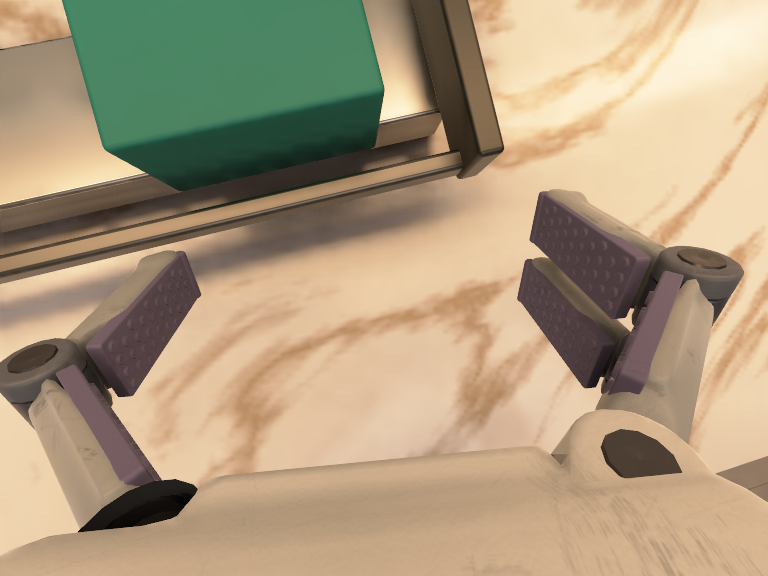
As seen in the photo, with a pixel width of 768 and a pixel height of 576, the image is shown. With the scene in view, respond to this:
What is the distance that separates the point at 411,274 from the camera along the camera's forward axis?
0.177 metres

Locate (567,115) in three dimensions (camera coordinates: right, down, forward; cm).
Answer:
(9.4, -8.9, 18.4)

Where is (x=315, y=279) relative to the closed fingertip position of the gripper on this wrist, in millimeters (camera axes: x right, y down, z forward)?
(-26, 6, 43)

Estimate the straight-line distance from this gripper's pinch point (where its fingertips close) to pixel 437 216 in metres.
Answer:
0.064

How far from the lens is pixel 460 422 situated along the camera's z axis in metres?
0.179

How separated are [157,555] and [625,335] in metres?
0.108

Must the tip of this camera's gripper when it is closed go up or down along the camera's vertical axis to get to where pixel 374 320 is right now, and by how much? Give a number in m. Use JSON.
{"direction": "down", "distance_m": 0.026}

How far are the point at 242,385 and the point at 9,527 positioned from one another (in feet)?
0.391

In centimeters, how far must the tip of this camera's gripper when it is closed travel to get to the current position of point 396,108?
6.9

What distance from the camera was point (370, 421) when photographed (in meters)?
0.175

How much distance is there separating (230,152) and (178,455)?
141mm

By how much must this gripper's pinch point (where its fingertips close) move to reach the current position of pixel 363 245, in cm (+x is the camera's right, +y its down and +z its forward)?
(-0.3, -1.1, 4.5)

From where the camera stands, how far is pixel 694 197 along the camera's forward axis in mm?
190

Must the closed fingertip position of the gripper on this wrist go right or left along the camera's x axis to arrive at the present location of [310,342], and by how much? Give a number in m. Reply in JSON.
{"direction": "left", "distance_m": 0.028}

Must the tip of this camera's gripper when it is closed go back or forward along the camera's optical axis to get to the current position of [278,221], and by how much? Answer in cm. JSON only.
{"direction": "forward", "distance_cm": 4.1}

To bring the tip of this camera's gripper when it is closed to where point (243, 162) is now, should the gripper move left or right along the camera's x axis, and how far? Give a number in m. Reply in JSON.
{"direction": "left", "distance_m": 0.042}

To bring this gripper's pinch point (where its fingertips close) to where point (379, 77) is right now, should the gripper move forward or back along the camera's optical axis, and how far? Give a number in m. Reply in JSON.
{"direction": "back", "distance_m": 0.027}

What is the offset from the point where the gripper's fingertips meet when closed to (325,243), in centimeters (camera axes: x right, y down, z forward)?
(-2.1, -1.2, 4.3)

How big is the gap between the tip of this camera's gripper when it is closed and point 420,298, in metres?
0.056

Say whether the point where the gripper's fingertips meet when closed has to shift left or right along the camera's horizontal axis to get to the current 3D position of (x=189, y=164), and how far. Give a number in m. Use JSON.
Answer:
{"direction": "left", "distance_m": 0.056}
